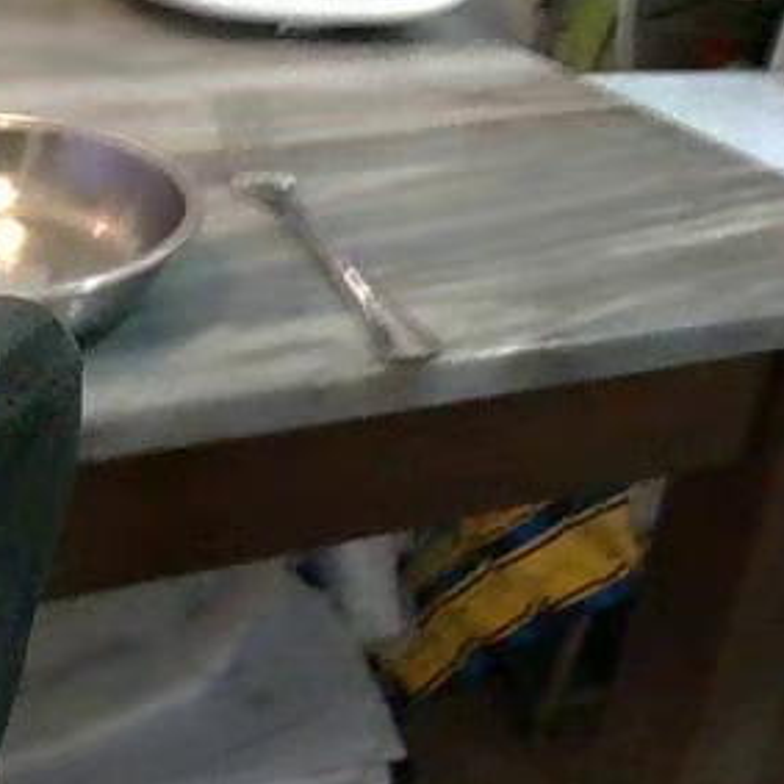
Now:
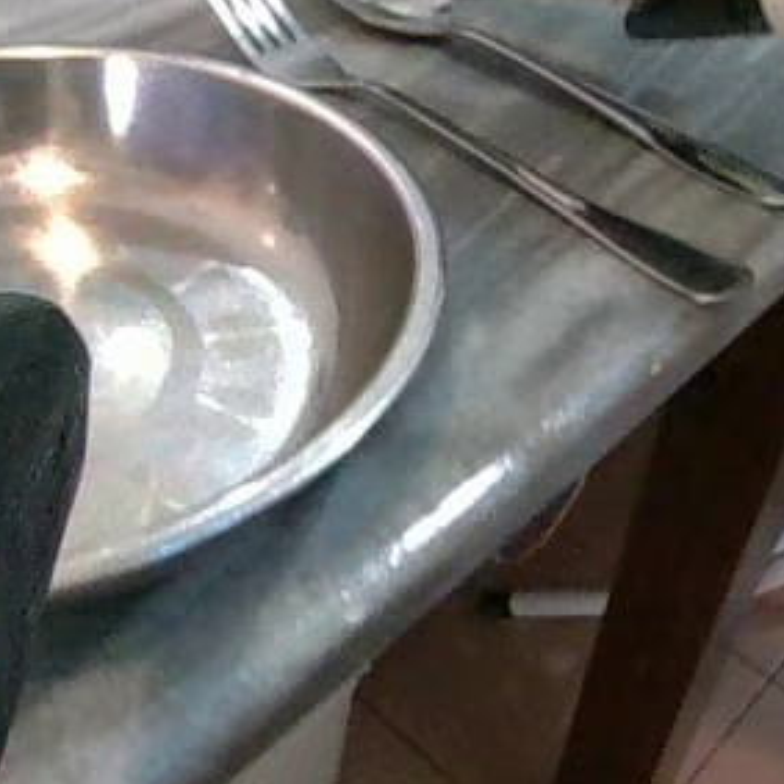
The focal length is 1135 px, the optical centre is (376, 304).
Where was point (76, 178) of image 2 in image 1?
[43, 199]
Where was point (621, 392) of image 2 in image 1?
[283, 385]
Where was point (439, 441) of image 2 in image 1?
[138, 371]
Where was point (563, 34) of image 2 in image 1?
[480, 211]
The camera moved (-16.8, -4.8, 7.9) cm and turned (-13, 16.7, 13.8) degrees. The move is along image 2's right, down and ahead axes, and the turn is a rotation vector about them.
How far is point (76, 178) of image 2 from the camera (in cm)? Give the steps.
In image 1: (43, 199)
Lens distortion: small
Without the rotation = (43, 199) rotated by (13, -16.7, -13.8) degrees = (-440, 39)
Shift in x = -440 - 76 = -516 px
Pixels from centre = -440 - 376 = -816 px
Depth = (focal length * move right - pixels from centre * move ahead) / shift = (1135 * (-16.8) - (-816) * 7.9) / (-516) = (-19068 - (-6446.4)) / (-516) = -12621.6 / (-516) = 24.5 cm
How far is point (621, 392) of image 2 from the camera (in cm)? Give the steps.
In image 1: (283, 385)
Lens distortion: small
Without the rotation = (283, 385) rotated by (13, -16.7, -13.8) degrees = (-77, 187)
Shift in x = -77 - 621 = -698 px
Pixels from centre = -77 - 376 = -453 px
Depth = (focal length * move right - pixels from centre * move ahead) / shift = (1135 * (-16.8) - (-453) * 7.9) / (-698) = (-19068 - (-3578.7)) / (-698) = -15489.3 / (-698) = 22.2 cm
